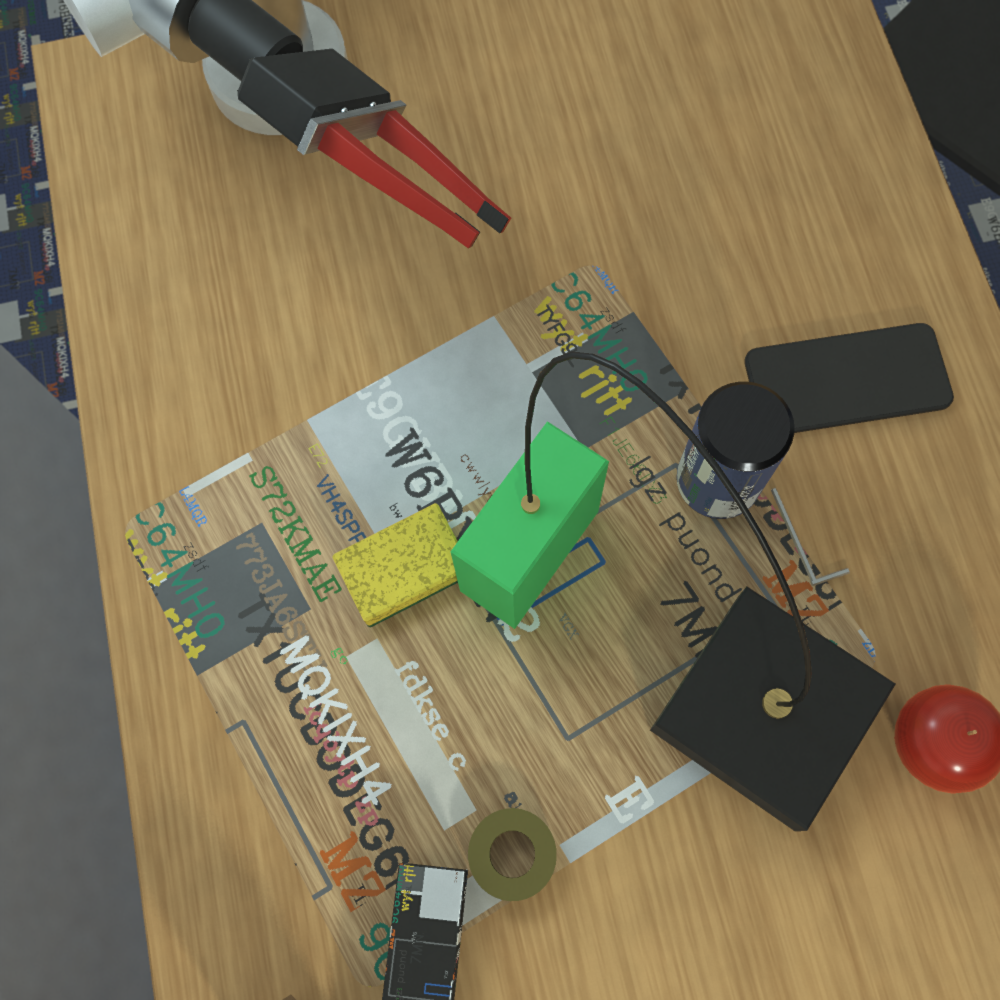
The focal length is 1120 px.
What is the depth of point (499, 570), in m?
0.734
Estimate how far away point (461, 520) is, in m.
0.872
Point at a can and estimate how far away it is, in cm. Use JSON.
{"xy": [739, 445], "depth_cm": 75.7}
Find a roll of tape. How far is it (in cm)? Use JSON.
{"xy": [488, 871], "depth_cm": 77.5}
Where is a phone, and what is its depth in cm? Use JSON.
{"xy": [855, 376], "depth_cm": 89.3}
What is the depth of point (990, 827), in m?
0.795
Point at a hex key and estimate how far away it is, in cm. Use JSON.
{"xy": [800, 549], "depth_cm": 85.5}
